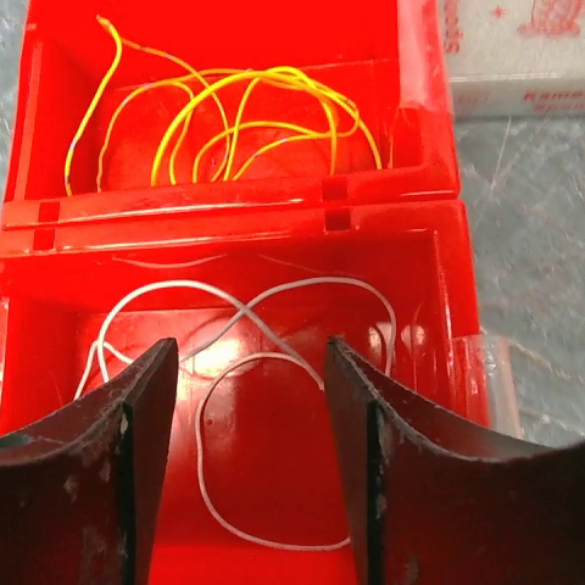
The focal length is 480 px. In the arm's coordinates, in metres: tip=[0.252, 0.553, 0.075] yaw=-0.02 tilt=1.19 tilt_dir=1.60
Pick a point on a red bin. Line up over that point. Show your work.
Red bin: pixel (235, 218)
Spot straight below the gripper: (267, 373)
Gap right in the picture ≈ -0.003 m
Gap up in the picture ≈ 0.043 m
Picture right, in the arm's axes = (cos(yaw), sin(yaw)) = (cos(-0.02), sin(-0.02)) = (1.000, -0.020)
Picture up, in the arm's axes = (-sin(yaw), cos(yaw)) = (0.020, 1.000)
Move = gap right × picture right + gap up × picture up = -0.003 × (1.000, -0.020) + 0.043 × (0.020, 1.000) = (-0.002, 0.043) m
New position = tip + move = (0.252, 0.553) + (-0.002, 0.043) = (0.250, 0.596) m
Distance to move = √((-0.002)² + 0.043²) = 0.043 m
Lined up already (within 0.02 m)? 0.043 ≥ 0.02, so no
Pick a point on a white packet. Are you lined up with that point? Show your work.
White packet: pixel (545, 55)
Spot straight below the gripper: (267, 373)
Gap right in the picture ≈ 0.121 m
Gap up in the picture ≈ 0.120 m
Picture right, in the arm's axes = (cos(yaw), sin(yaw)) = (cos(-0.02), sin(-0.02)) = (1.000, -0.020)
Picture up, in the arm's axes = (-sin(yaw), cos(yaw)) = (0.020, 1.000)
Move = gap right × picture right + gap up × picture up = 0.121 × (1.000, -0.020) + 0.120 × (0.020, 1.000) = (0.123, 0.118) m
New position = tip + move = (0.252, 0.553) + (0.123, 0.118) = (0.375, 0.671) m
Distance to move = √(0.123² + 0.118²) = 0.170 m
Lined up (within 0.02 m)? 0.170 ≥ 0.02, so no
